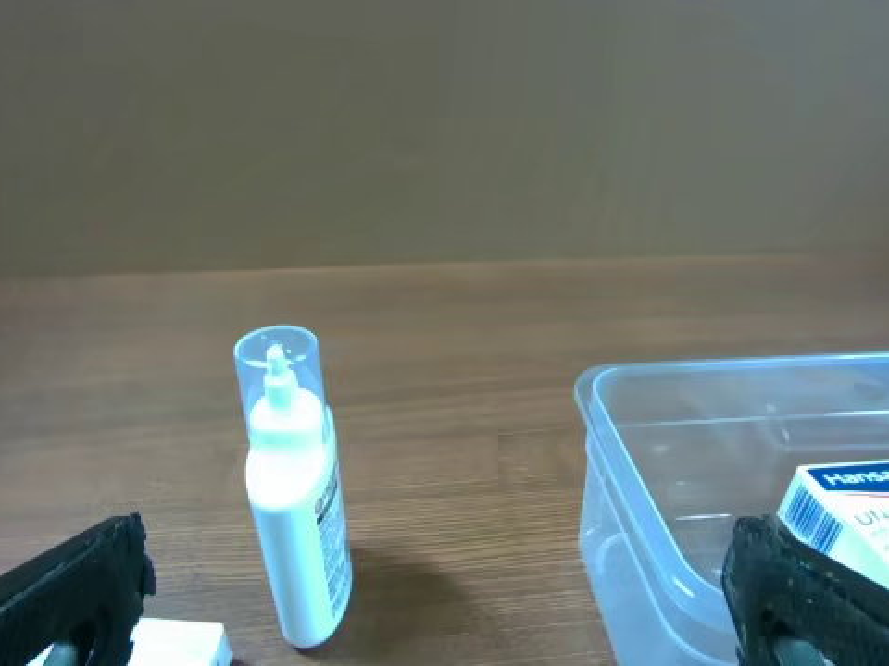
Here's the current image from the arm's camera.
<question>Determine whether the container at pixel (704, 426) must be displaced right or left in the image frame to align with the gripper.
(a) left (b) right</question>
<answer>(a)</answer>
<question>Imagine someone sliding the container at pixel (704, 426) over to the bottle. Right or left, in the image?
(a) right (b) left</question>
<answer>(b)</answer>
